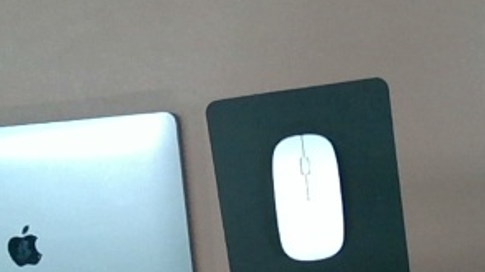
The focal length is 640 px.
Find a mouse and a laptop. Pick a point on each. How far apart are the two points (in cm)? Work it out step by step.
Mouse: at (307, 193), depth ≈ 56.4 cm
Laptop: at (33, 238), depth ≈ 58.1 cm
Offset in the image plane ≈ 25.2 cm
Depth offset = 58.1 - 56.4 = 1.7 cm
Total distance = sqrt(offset in the image plane^2 + depth offset^2) = sqrt(25.2^2 + 1.7^2) = 25.3 cm
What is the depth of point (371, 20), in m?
0.56
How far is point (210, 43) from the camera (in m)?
0.56
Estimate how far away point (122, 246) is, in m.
0.58
